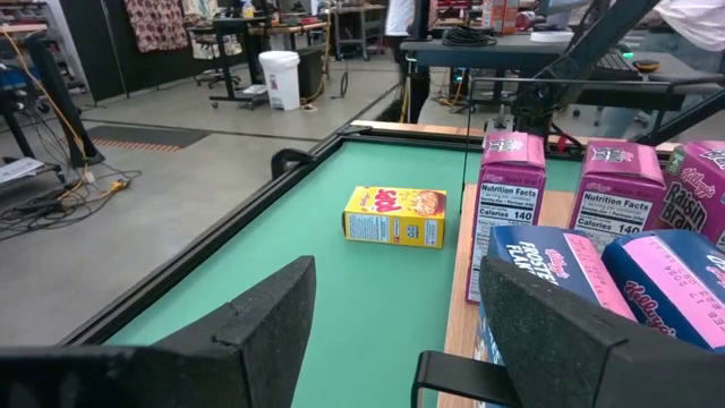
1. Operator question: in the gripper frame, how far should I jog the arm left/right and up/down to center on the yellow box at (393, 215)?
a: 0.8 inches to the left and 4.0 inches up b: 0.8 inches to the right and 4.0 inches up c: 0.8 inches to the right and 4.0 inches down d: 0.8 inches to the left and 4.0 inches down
c
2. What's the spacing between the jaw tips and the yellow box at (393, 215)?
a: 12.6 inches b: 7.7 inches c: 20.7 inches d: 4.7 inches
a
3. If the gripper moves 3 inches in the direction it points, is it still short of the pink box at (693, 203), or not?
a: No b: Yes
b
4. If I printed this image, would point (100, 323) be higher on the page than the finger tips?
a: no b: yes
a
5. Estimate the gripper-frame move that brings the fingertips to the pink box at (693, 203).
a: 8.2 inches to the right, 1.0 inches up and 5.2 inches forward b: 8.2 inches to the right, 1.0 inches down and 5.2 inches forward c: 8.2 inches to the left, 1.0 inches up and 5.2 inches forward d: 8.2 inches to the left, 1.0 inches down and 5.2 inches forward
b
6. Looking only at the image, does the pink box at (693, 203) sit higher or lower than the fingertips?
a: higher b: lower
a
